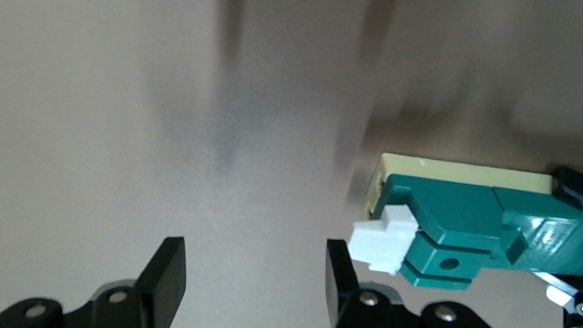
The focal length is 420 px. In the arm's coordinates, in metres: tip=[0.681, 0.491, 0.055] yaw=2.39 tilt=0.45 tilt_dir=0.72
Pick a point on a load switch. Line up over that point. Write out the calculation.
Load switch: at (487, 226)
Where the gripper would land: (268, 163)
Error right in the image ≈ 0.099 m
Error up in the image ≈ -0.003 m
Image right, in the arm's axes = (cos(yaw), sin(yaw)) = (cos(2.39), sin(2.39)) = (-0.731, 0.683)
Image up, in the arm's axes = (-sin(yaw), cos(yaw)) = (-0.683, -0.731)
Move = error right × image right + error up × image up = 0.099 × (-0.731, 0.683) + (-0.003) × (-0.683, -0.731) = (-0.070, 0.070) m
Target = tip + move = (0.681, 0.491) + (-0.070, 0.070) = (0.611, 0.561) m
Distance to move = √((-0.070)² + 0.070²) = 0.099 m
Lined up already (within 0.02 m)? 0.099 ≥ 0.02, so no
